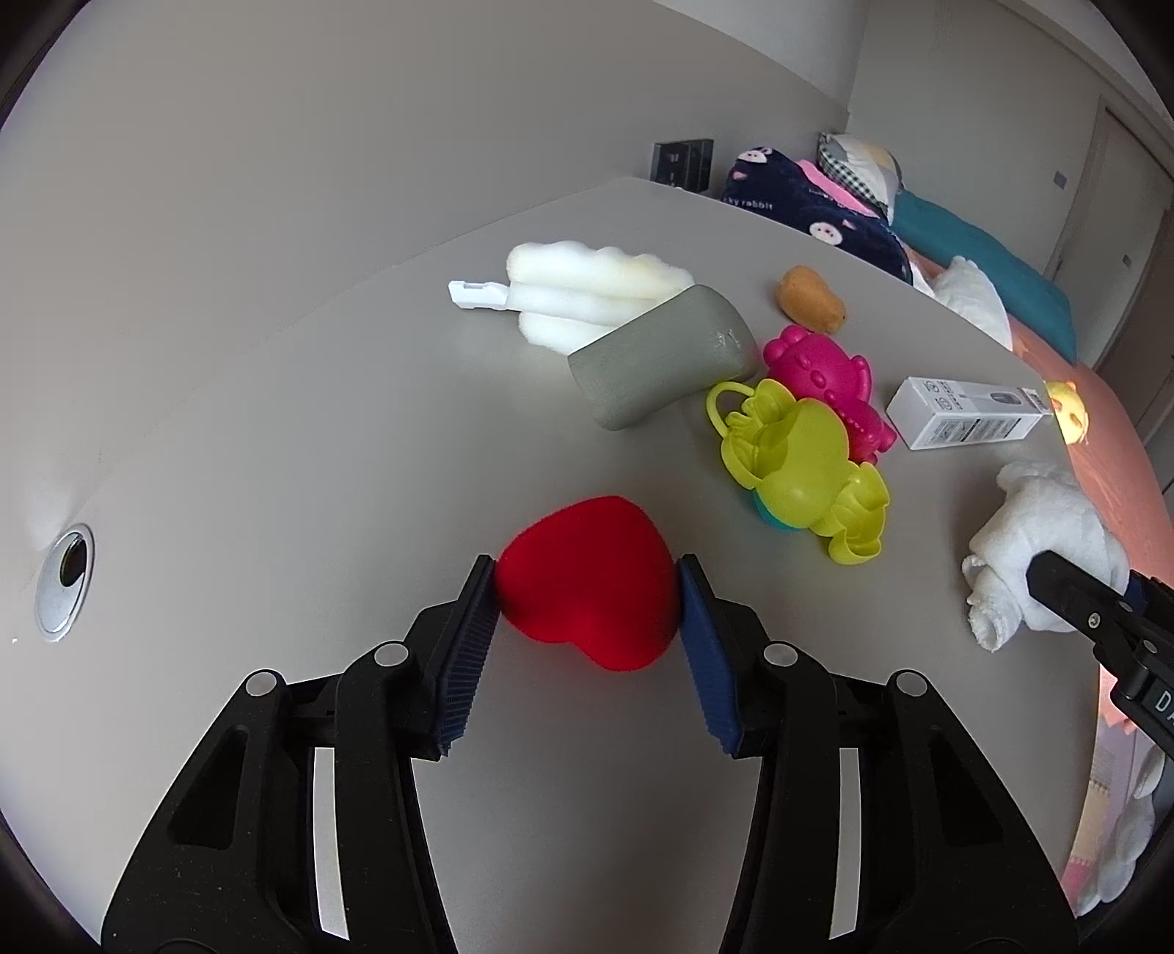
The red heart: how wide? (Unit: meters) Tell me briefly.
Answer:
Approximately 0.044 meters.
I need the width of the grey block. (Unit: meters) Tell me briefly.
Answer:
Something like 0.030 meters.
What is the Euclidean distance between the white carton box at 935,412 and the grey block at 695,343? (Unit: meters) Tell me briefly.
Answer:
I get 0.129 meters.
